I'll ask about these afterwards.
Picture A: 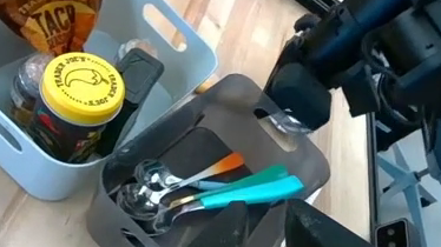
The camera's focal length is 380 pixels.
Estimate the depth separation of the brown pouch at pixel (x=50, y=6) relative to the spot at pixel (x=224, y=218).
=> Close to 19.1 cm.
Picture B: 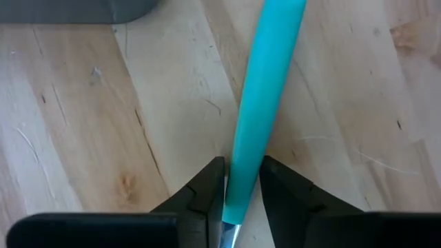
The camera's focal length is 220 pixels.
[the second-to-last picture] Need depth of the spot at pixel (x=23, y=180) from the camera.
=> It's 27.9 cm away.
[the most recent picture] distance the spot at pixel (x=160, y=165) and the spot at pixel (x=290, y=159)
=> Somewhere around 6.2 cm.
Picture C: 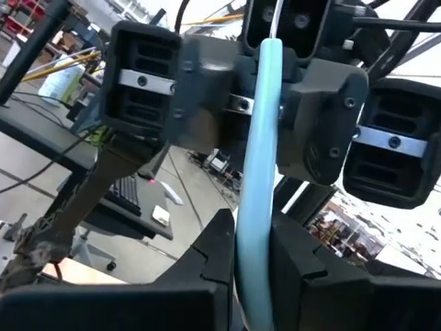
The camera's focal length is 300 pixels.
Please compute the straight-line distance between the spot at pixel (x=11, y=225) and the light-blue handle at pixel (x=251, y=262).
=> That's roughly 78.0 cm.
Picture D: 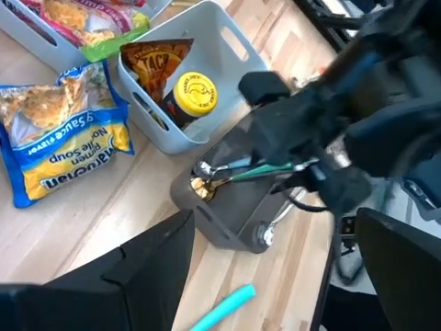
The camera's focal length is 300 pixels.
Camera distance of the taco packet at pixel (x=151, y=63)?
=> Roughly 35.3 cm from the viewpoint.
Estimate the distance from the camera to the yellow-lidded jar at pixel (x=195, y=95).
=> Looks like 32.5 cm.
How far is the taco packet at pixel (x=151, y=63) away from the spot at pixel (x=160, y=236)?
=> The distance is about 30.9 cm.
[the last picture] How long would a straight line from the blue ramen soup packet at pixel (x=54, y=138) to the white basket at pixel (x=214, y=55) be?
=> 28.1 cm or so.
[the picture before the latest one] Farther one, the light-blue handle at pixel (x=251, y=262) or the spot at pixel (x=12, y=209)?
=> It's the spot at pixel (x=12, y=209).
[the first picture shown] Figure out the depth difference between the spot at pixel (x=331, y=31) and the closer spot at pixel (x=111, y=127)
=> By about 7.1 cm.
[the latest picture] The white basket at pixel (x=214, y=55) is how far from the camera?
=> 48.0 cm.
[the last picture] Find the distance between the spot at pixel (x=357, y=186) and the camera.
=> Approximately 29.0 cm.
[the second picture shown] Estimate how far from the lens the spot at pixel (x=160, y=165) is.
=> Around 10.3 cm.
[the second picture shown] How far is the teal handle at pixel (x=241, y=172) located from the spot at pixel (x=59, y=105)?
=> Around 8.6 cm.
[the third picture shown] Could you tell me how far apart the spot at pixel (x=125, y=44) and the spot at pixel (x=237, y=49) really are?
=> Approximately 6.6 cm.
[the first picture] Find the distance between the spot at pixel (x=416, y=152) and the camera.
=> Roughly 196.4 cm.
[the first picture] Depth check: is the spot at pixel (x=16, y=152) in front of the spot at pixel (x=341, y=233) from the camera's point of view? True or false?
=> False
